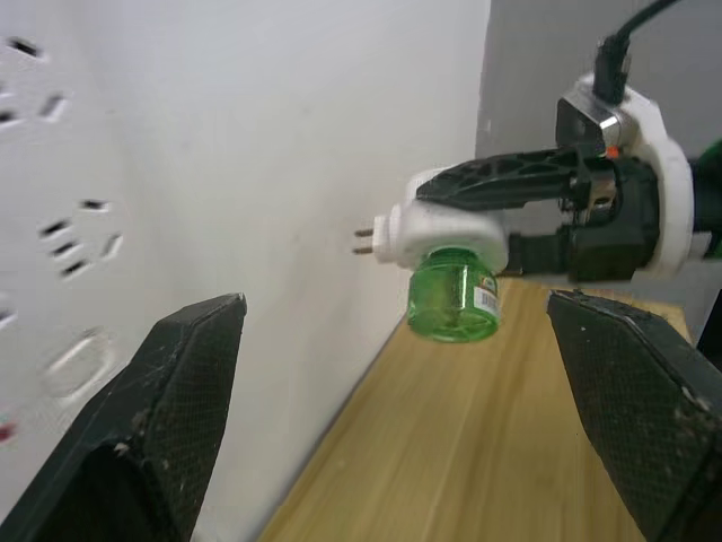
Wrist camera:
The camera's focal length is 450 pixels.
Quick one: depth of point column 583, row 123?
21.6 centimeters
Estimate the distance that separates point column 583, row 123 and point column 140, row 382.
22.4 centimeters
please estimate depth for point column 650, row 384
6.8 centimeters
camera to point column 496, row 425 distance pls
37.8 centimeters
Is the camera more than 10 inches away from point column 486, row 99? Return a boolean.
True
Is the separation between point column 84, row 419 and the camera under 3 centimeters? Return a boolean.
False
